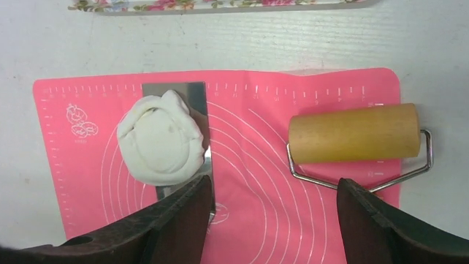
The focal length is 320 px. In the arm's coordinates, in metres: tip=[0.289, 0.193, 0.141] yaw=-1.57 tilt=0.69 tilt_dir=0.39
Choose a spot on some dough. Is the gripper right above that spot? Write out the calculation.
Dough: pixel (158, 131)
Going straight down, the gripper lands at: (313, 140)
Gap right in the image ≈ -0.160 m
Gap up in the image ≈ -0.010 m (measured in the arm's xy plane; from this camera angle, the point appears above the landing spot)
Image right, in the arm's axes = (cos(yaw), sin(yaw)) = (cos(-1.57), sin(-1.57)) = (0.001, -1.000)
Image up, in the arm's axes = (-sin(yaw), cos(yaw)) = (1.000, 0.001)
Move = gap right × image right + gap up × image up = -0.160 × (0.001, -1.000) + (-0.010) × (1.000, 0.001) = (-0.010, 0.160) m
Goal = tip + move = (0.289, 0.193) + (-0.010, 0.160) = (0.279, 0.353) m
Length of the move = √((-0.010)² + 0.160²) = 0.160 m
Lined up (within 0.02 m)? 0.160 ≥ 0.02, so no
